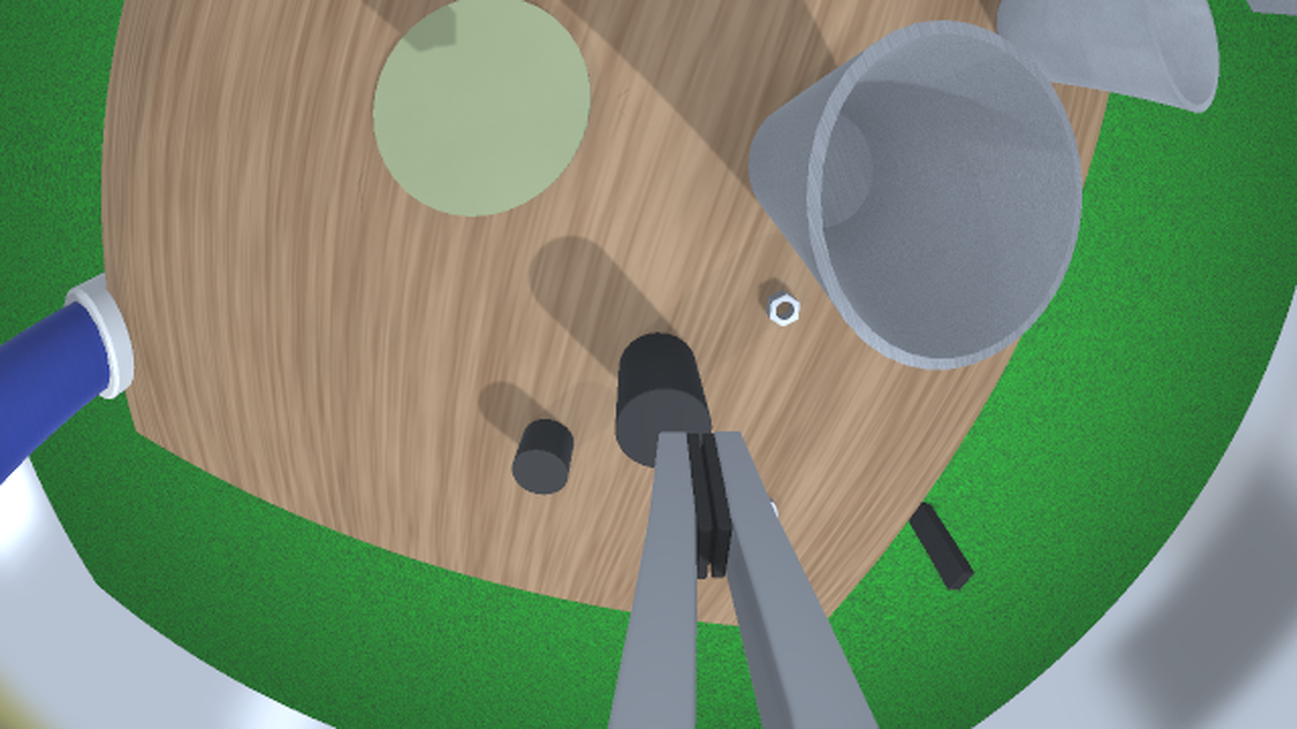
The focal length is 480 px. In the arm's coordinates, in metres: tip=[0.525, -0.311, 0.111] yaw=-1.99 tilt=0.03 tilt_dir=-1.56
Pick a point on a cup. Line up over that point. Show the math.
Cup: pixel (927, 191)
Going straight down, the gripper lands at: (664, 280)
Offset right in the picture ~ 0.092 m
Offset up in the picture ~ 0.049 m
Picture right, in the arm's axes = (cos(yaw), sin(yaw)) = (cos(-1.99), sin(-1.99)) = (-0.407, -0.913)
Picture up, in the arm's axes = (-sin(yaw), cos(yaw)) = (0.913, -0.407)
Move = offset right * picture right + offset up * picture up = 0.092 * (-0.407, -0.913) + 0.049 * (0.913, -0.407) = (0.007, -0.104) m
Target = tip + move = (0.525, -0.311) + (0.007, -0.104) = (0.532, -0.415) m
Length of the move = sqrt(0.007**2 + (-0.104)**2) = 0.104 m
Lined up before the move (within 0.02 m)? 0.104 >= 0.02, so no
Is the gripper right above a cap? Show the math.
Cap: pixel (544, 456)
Going straight down, the gripper lands at: (664, 280)
Offset right in the picture ~ -0.053 m
Offset up in the picture ~ -0.071 m
Picture right, in the arm's axes = (cos(yaw), sin(yaw)) = (cos(-1.99), sin(-1.99)) = (-0.407, -0.913)
Picture up, in the arm's axes = (-sin(yaw), cos(yaw)) = (0.913, -0.407)
Move = offset right * picture right + offset up * picture up = -0.053 * (-0.407, -0.913) + (-0.071) * (0.913, -0.407) = (-0.043, 0.077) m
Target = tip + move = (0.525, -0.311) + (-0.043, 0.077) = (0.482, -0.234) m
Length of the move = sqrt((-0.043)**2 + 0.077**2) = 0.088 m
Lined up (within 0.02 m)? 0.088 >= 0.02, so no
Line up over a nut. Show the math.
Nut: pixel (785, 316)
Going straight down, the gripper lands at: (664, 280)
Offset right in the picture ~ 0.054 m
Offset up in the picture ~ -0.014 m
Picture right, in the arm's axes = (cos(yaw), sin(yaw)) = (cos(-1.99), sin(-1.99)) = (-0.407, -0.913)
Picture up, in the arm's axes = (-sin(yaw), cos(yaw)) = (0.913, -0.407)
Move = offset right * picture right + offset up * picture up = 0.054 * (-0.407, -0.913) + (-0.014) * (0.913, -0.407) = (-0.035, -0.044) m
Target = tip + move = (0.525, -0.311) + (-0.035, -0.044) = (0.490, -0.355) m
Length of the move = sqrt((-0.035)**2 + (-0.044)**2) = 0.056 m
Lined up before the move (within 0.02 m)? 0.056 >= 0.02, so no
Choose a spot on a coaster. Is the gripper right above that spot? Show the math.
Coaster: pixel (481, 106)
Going straight down, the gripper lands at: (664, 280)
Offset right in the picture ~ -0.071 m
Offset up in the picture ~ 0.077 m
Picture right, in the arm's axes = (cos(yaw), sin(yaw)) = (cos(-1.99), sin(-1.99)) = (-0.407, -0.913)
Picture up, in the arm's axes = (-sin(yaw), cos(yaw)) = (0.913, -0.407)
Move = offset right * picture right + offset up * picture up = -0.071 * (-0.407, -0.913) + 0.077 * (0.913, -0.407) = (0.099, 0.033) m
Target = tip + move = (0.525, -0.311) + (0.099, 0.033) = (0.624, -0.278) m
Length of the move = sqrt(0.099**2 + 0.033**2) = 0.104 m
Lined up (within 0.02 m)? 0.104 >= 0.02, so no
